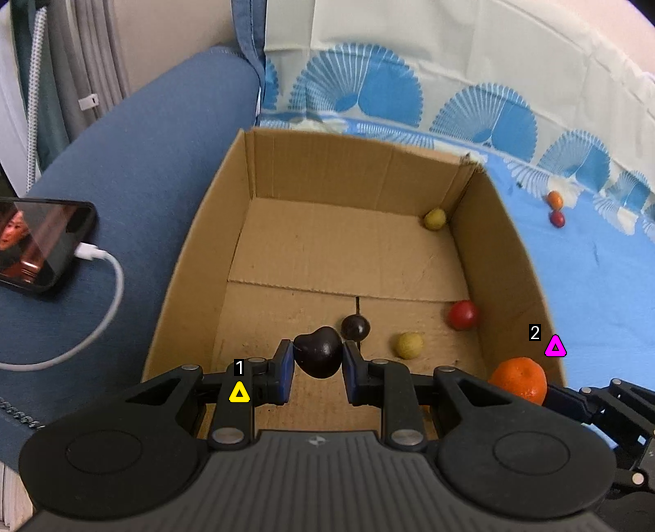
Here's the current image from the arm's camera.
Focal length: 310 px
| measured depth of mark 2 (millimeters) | 174 |
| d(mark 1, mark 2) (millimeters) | 223 |
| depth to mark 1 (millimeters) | 81 |
